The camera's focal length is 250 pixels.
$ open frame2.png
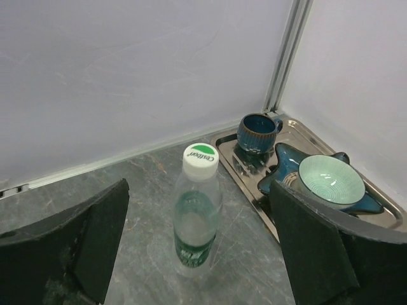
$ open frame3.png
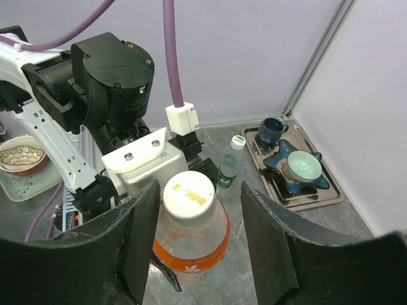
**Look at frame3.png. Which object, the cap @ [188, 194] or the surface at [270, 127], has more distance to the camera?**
surface at [270, 127]

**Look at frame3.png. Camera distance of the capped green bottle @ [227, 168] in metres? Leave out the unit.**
0.625

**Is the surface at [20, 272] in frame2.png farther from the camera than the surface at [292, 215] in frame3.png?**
No

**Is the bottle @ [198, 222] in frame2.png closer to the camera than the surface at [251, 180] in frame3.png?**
Yes

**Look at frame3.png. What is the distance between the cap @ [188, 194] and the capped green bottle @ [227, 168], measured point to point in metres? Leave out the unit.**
0.491

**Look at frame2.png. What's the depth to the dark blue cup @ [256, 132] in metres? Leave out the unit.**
0.508

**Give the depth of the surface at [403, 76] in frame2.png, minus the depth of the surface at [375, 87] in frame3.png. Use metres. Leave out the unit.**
-0.259

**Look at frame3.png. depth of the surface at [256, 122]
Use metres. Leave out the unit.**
0.978

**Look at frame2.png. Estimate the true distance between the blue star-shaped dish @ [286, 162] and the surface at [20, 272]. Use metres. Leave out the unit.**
0.481

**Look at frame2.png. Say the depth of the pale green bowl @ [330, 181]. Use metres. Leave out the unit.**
0.448

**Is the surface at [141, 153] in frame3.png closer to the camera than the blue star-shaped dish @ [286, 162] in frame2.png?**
Yes

